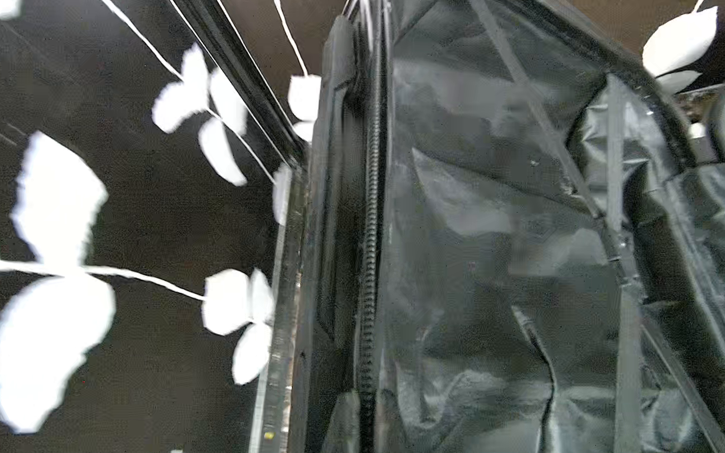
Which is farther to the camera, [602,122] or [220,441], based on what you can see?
[220,441]

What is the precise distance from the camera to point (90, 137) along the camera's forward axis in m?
0.252

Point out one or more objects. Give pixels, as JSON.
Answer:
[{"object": "zipper track", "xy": [370, 236]}]

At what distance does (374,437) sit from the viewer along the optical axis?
0.255 ft

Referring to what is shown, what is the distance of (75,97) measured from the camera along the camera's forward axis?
242 millimetres

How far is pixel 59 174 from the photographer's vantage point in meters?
0.229

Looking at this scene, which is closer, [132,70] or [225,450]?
[132,70]

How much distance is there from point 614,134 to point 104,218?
376mm

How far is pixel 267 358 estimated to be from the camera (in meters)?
0.482

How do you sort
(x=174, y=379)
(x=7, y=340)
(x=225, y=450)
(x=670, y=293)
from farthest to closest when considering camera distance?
(x=225, y=450), (x=174, y=379), (x=670, y=293), (x=7, y=340)

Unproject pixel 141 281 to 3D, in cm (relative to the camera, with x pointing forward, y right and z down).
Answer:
(28.9, -19.0, 4.4)

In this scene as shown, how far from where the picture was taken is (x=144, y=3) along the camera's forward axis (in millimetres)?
306

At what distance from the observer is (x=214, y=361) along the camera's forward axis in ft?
1.227

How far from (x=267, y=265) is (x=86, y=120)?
0.290 meters

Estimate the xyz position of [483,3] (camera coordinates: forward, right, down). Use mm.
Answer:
(174, 64, -110)

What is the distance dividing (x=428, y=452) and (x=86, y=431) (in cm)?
24.0

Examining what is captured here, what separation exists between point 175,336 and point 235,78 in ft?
0.990

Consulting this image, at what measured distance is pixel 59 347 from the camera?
0.225 m
